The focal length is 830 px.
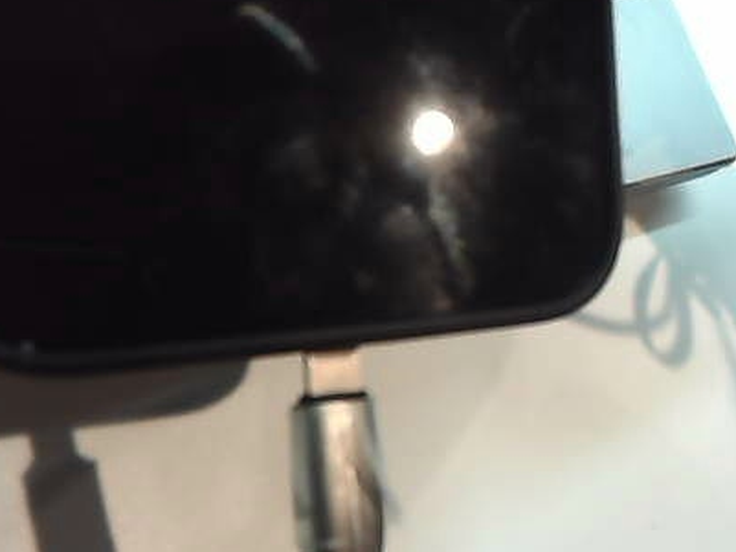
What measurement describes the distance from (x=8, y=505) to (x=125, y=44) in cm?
8.4

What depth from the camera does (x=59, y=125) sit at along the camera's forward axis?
3.29 inches

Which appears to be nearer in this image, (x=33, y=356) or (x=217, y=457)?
(x=33, y=356)

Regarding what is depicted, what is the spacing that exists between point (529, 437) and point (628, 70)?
0.113 m

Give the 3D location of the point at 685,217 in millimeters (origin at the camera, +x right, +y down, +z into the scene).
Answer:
(105, -20, 272)

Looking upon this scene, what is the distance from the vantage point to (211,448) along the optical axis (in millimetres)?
156

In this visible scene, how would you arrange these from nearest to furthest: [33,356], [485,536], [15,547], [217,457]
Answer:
[33,356]
[15,547]
[217,457]
[485,536]

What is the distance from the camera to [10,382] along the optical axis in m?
0.143

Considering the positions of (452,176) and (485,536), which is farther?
(485,536)

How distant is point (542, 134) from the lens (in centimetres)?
10.5

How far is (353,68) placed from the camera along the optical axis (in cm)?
9.4

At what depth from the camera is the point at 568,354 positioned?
0.714 ft

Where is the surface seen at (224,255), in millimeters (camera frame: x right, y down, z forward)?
(-15, -2, 90)

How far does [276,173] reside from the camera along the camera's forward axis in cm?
9.1

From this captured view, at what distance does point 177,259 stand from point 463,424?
116 millimetres

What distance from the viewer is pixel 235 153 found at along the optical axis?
9.0 cm

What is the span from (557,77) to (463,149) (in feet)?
0.053

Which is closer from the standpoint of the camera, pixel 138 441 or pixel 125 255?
pixel 125 255

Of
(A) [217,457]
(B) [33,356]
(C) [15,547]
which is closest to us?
(B) [33,356]

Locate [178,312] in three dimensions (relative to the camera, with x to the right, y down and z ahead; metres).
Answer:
(-0.019, 0.004, 0.088)

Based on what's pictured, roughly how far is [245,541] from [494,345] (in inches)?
3.22

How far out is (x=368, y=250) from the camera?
0.095 m
